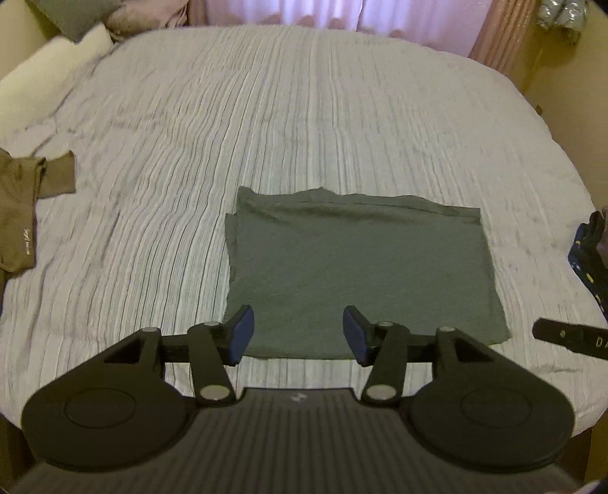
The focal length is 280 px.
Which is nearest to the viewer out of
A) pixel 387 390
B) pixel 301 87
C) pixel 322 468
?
pixel 322 468

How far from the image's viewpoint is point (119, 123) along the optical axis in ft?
1.835

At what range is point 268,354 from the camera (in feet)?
1.151

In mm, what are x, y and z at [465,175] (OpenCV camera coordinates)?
(370, -169, 561)

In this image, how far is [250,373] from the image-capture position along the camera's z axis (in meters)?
0.344

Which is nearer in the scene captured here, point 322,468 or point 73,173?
point 322,468

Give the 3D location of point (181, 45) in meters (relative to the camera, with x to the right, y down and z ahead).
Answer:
(-0.452, -0.750, 0.774)

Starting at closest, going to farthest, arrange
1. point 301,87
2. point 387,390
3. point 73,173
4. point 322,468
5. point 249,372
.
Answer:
point 322,468 → point 387,390 → point 249,372 → point 73,173 → point 301,87

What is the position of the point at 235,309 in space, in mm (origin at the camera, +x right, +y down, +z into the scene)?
(-93, 82, 375)

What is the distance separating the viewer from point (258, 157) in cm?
52.3

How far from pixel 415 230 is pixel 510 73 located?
5.362ft

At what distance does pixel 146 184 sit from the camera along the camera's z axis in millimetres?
475

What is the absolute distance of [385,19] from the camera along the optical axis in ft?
3.428

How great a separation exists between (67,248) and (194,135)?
1.159ft

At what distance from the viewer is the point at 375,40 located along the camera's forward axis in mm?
873

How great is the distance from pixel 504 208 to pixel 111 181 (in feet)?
2.817

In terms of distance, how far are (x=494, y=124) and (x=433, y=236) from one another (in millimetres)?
584

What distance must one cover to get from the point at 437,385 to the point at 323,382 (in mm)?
316

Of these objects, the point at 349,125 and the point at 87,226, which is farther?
the point at 349,125

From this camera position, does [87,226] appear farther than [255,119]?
No

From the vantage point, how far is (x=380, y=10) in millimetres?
1008

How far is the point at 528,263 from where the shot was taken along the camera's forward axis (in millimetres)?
467

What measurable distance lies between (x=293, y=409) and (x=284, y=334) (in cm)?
31.9
